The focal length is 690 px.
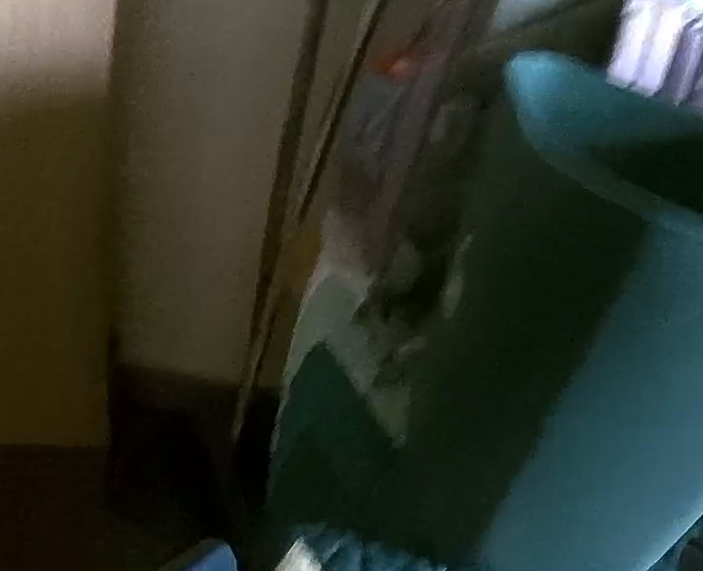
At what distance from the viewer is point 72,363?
2.706ft

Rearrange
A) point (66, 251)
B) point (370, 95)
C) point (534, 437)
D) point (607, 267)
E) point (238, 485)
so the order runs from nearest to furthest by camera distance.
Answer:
point (607, 267)
point (534, 437)
point (370, 95)
point (66, 251)
point (238, 485)

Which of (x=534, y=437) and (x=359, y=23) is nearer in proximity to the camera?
(x=534, y=437)

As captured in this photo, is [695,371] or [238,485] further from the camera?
[238,485]

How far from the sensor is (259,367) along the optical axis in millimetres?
854

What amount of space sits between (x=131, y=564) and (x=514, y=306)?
0.69 metres

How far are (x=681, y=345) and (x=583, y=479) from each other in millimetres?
107

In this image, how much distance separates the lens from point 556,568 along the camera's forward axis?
16.38 inches

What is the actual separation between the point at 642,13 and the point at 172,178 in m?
0.55

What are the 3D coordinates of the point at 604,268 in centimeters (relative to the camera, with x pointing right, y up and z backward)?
(10.6, 0.9, -27.8)

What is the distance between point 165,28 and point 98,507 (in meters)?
0.61

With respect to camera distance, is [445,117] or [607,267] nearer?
[607,267]

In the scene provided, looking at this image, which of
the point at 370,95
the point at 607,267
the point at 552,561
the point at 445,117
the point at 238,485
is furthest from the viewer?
the point at 238,485

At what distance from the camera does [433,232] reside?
1.866 feet

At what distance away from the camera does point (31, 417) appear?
2.825 feet

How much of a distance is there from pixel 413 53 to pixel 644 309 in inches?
14.51

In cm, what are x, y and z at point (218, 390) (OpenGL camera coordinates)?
(-19.3, -14.7, -97.6)

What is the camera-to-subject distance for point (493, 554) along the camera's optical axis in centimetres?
40.9

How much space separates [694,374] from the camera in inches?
11.76

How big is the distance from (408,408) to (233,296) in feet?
1.33

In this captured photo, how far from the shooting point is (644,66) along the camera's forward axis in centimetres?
45.8

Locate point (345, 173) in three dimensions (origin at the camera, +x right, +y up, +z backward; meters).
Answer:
(-0.007, 0.110, -0.670)

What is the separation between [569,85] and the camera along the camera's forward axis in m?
0.44
